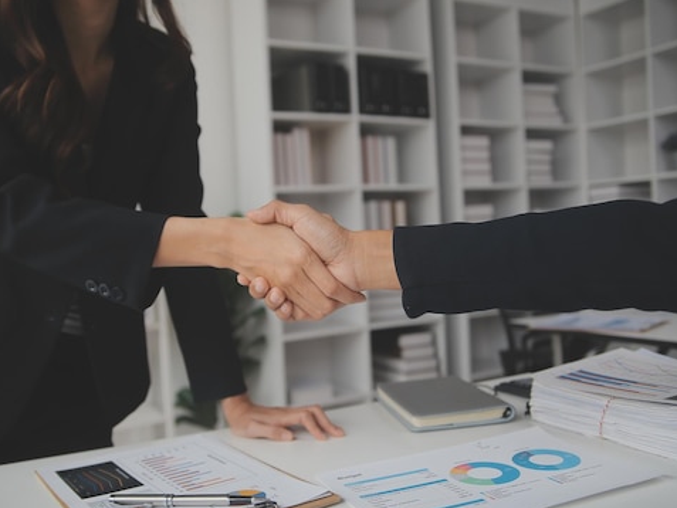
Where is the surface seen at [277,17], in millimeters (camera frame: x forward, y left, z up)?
(3840, 365, 1408)

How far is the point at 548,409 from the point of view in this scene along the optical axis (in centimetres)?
107

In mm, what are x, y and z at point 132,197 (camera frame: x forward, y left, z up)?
(1282, 414, 113)

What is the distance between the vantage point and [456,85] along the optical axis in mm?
4086

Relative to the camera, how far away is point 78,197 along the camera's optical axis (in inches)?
42.7

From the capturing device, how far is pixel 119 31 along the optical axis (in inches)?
51.6

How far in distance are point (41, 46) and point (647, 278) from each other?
3.34 ft

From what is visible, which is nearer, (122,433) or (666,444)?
(666,444)

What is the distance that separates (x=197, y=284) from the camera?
1235mm

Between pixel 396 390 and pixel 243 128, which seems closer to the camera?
pixel 396 390

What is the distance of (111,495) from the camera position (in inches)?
31.2

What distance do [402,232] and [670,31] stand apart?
13.9 feet

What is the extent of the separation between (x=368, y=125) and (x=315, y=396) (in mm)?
1669

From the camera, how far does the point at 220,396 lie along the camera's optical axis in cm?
116

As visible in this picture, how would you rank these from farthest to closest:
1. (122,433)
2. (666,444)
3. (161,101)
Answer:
(122,433) → (161,101) → (666,444)

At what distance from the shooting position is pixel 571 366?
3.92ft

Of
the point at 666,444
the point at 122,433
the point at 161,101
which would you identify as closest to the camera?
the point at 666,444

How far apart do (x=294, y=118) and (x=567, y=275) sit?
274 centimetres

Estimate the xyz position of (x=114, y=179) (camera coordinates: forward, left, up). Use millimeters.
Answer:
(1234, 434, 144)

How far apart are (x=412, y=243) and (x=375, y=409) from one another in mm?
451

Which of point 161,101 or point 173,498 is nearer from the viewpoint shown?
point 173,498

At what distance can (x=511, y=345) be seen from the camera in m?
3.48

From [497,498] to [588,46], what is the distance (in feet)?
15.1
